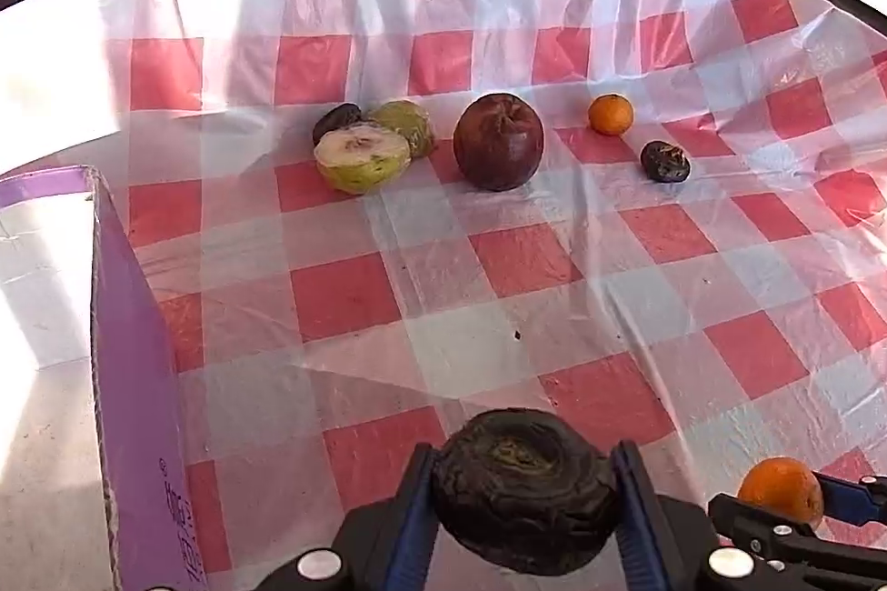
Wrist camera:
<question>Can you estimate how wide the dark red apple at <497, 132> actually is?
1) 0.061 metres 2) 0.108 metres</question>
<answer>1</answer>
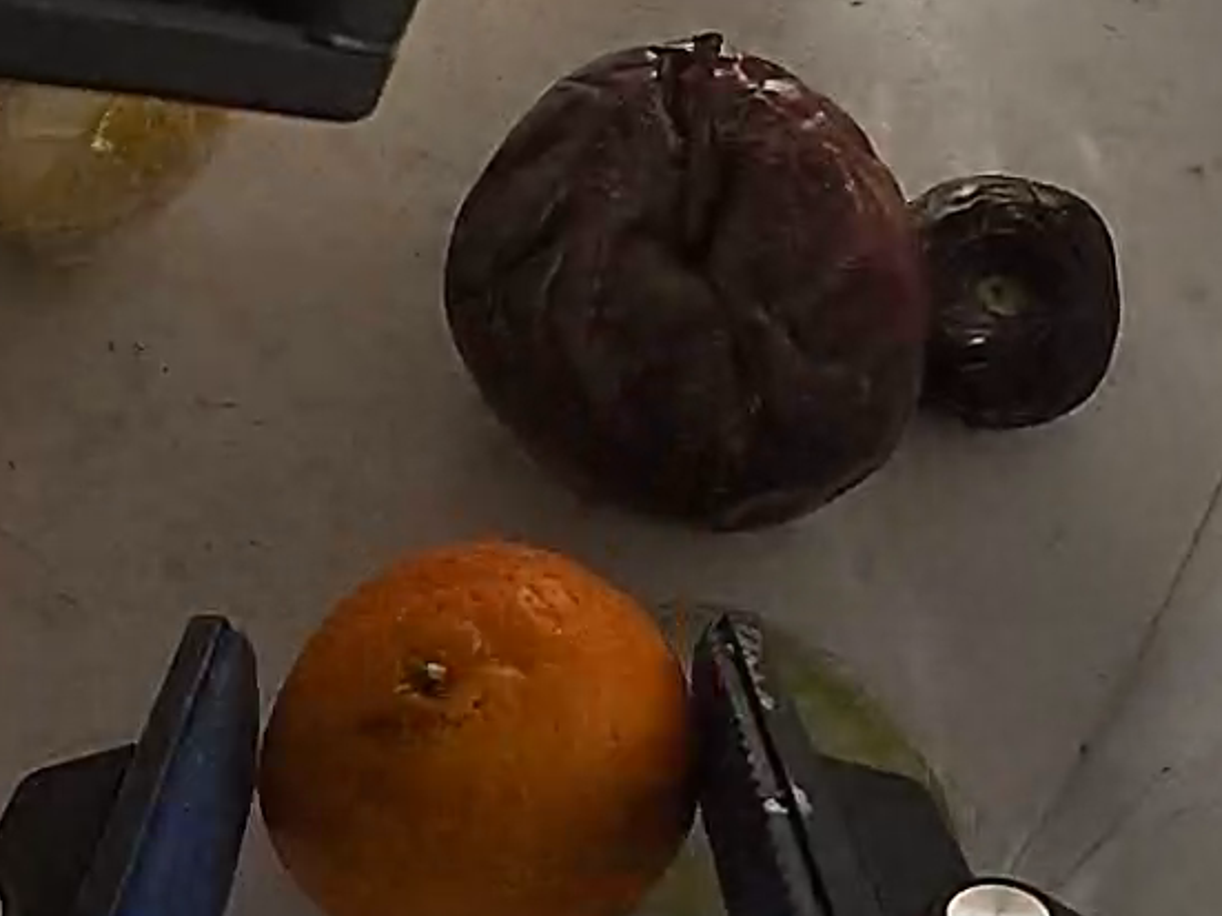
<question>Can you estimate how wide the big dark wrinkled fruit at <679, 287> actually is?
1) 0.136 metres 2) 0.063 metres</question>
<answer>2</answer>
